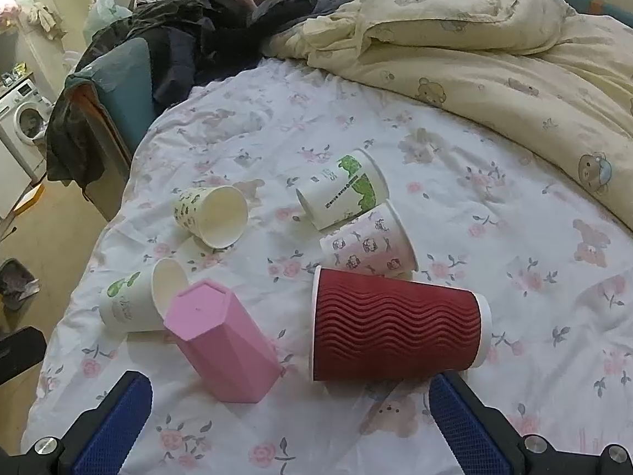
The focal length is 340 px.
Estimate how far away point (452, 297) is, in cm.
21.7
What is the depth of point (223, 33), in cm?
80.7
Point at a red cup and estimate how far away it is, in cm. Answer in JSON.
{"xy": [400, 333], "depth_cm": 20.7}
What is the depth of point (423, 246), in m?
0.324
